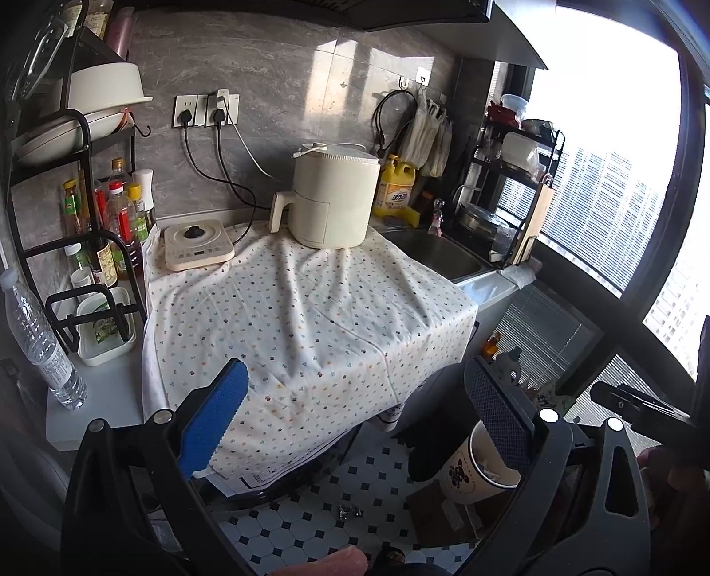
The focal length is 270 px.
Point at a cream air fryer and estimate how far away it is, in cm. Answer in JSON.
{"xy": [333, 194], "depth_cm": 62.8}
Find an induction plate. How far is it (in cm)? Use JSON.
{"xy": [197, 246], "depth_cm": 57.1}
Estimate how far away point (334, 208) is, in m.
0.650
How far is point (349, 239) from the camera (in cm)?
72.7
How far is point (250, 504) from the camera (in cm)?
56.9
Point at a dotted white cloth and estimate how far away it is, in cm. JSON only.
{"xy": [310, 310], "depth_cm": 51.2}
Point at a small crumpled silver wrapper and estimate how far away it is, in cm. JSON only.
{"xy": [349, 511], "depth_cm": 86.1}
